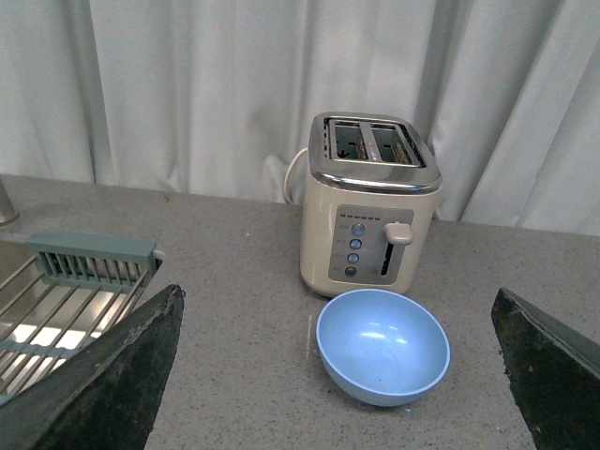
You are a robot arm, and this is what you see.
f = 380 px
the blue bowl seen at column 382, row 345 sideways distance from gripper = 9 cm right.
in-hand camera vertical offset from the gripper's centerline to the blue bowl seen at column 382, row 345 = 27 cm down.
forward gap from the gripper tips along the approach axis to the blue bowl seen at column 382, row 345 = 23 cm.
